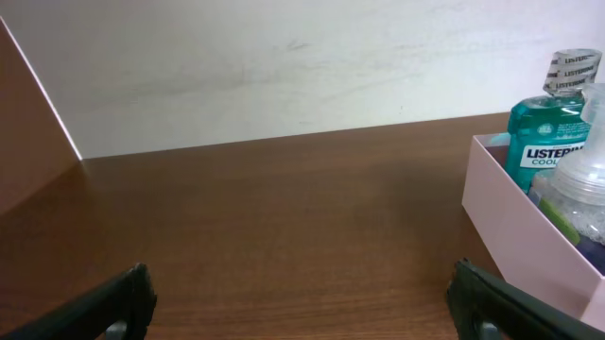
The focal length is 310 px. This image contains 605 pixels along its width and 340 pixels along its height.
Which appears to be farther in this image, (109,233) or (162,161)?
(162,161)

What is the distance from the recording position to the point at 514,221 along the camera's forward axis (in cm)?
25.8

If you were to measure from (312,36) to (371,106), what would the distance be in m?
0.17

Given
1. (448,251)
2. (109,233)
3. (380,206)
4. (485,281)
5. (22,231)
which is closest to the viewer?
(485,281)

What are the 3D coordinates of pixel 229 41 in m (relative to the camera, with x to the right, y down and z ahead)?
(-0.134, -0.234, 0.552)

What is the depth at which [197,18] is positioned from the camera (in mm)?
535

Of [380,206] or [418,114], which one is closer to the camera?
[380,206]

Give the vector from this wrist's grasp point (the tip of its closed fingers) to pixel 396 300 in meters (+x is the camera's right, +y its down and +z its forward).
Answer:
(0.085, 0.084, 0.181)

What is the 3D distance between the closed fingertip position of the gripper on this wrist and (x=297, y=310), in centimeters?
21.0

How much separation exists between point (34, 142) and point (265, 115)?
0.45 meters

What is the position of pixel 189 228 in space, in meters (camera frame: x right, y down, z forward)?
(-0.154, 0.078, 0.413)

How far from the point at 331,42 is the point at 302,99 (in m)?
0.12

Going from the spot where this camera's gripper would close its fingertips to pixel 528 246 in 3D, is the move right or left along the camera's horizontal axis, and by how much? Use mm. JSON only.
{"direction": "right", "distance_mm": 178}

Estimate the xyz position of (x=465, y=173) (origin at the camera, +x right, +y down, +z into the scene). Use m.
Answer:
(0.229, 0.004, 0.432)

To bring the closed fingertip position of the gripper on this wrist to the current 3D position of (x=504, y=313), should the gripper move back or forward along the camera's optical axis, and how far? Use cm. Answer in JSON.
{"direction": "back", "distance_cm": 2.6}

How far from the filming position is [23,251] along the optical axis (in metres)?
0.42

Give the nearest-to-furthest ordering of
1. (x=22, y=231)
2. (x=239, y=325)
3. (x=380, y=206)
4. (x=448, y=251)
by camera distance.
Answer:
1. (x=239, y=325)
2. (x=448, y=251)
3. (x=380, y=206)
4. (x=22, y=231)

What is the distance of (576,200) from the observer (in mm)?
215

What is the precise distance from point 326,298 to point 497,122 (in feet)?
1.56

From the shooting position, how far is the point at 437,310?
0.26m

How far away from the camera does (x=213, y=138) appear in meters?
0.65

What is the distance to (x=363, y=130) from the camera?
607 mm

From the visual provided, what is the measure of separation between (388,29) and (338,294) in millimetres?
449

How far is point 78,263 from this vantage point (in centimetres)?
38.0

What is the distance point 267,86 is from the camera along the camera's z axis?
0.59 metres

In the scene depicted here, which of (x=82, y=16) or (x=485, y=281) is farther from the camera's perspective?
(x=82, y=16)

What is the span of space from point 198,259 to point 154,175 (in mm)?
274
